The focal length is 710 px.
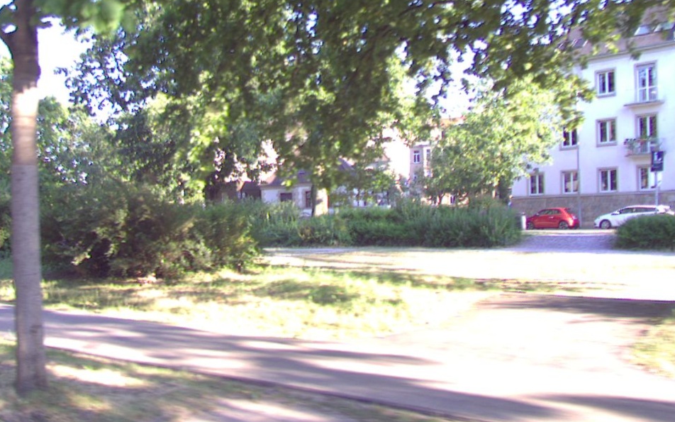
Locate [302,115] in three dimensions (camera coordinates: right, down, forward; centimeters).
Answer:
(-55, -141, 1079)

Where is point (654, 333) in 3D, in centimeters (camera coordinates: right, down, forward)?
(301, 115, 727)

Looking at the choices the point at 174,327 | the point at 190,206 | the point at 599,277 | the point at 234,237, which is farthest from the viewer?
the point at 599,277

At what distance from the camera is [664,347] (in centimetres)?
666

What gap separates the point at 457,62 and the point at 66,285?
8.73 metres

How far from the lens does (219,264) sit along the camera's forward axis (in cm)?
1255

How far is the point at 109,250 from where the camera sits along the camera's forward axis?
12538 millimetres

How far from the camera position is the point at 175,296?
10664 millimetres

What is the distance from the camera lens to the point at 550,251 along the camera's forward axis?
2766cm

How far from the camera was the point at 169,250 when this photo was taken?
11.6 meters

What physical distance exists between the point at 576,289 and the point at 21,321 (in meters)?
10.2

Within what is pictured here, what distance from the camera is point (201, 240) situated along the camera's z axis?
12075 millimetres

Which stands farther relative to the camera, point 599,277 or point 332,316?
point 599,277

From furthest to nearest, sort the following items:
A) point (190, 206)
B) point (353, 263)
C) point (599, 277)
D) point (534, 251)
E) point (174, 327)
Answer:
point (534, 251), point (353, 263), point (599, 277), point (190, 206), point (174, 327)

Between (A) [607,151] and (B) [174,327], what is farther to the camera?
(A) [607,151]

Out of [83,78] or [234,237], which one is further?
[83,78]

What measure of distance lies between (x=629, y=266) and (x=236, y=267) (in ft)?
41.4

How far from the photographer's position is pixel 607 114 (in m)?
51.8

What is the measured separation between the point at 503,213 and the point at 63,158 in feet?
175

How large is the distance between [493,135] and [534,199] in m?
21.3

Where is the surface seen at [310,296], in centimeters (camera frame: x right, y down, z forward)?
(-39, 115, 981)

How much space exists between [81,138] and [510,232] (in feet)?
172

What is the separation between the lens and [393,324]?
26.4ft
